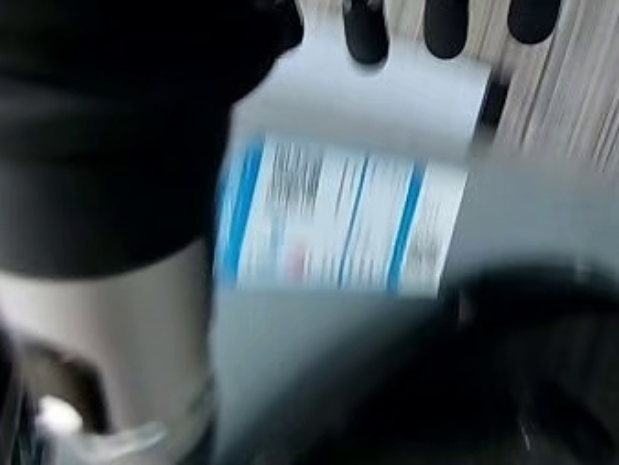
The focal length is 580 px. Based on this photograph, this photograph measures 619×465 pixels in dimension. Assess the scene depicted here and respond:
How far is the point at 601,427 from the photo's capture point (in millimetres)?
365

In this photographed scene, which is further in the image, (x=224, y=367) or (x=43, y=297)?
(x=224, y=367)

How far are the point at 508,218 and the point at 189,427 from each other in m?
0.263

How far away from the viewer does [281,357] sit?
0.924ft

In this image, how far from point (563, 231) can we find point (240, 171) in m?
0.200

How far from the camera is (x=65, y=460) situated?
260 millimetres

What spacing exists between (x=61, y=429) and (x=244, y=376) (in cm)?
20.8

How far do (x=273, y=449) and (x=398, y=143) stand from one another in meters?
0.161

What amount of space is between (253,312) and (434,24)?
0.511 feet

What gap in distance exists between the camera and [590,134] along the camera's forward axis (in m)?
0.759

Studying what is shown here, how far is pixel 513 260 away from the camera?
0.320 meters

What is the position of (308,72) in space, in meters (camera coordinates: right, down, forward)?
(0.000, -0.084, 0.299)

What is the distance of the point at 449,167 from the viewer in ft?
0.935

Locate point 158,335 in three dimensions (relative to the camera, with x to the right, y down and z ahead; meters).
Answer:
(-0.016, 0.011, 0.067)

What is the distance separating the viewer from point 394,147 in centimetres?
27.2

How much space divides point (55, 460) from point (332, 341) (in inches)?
4.80

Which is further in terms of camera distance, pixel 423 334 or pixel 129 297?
pixel 423 334

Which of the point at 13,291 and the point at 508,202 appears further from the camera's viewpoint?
the point at 508,202

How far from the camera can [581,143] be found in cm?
77.1

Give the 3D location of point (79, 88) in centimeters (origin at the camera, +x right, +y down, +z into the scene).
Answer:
(-1.8, -1.2, 4.9)

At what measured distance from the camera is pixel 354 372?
30.1cm
